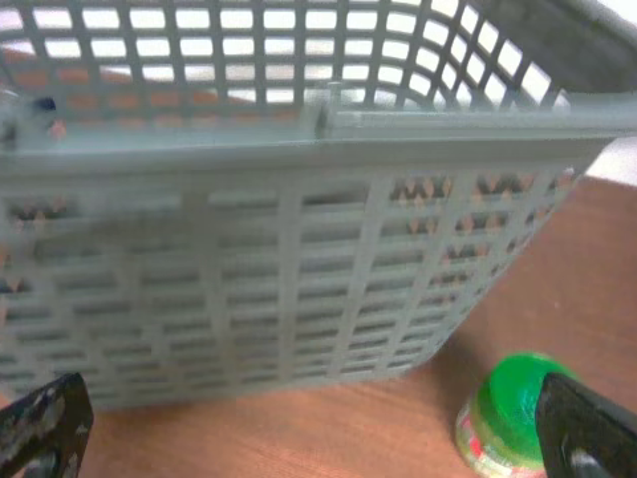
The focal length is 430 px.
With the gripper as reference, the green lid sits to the right.
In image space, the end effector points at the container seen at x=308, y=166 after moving up.
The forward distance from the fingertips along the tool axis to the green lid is 14 centimeters.
